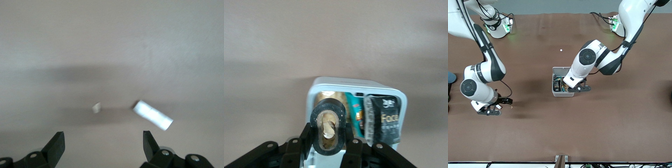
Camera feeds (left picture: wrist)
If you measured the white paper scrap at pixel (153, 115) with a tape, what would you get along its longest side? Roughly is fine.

~7 cm.

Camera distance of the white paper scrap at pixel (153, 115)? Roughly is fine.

~24 cm.

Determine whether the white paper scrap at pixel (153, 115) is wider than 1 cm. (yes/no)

Yes.

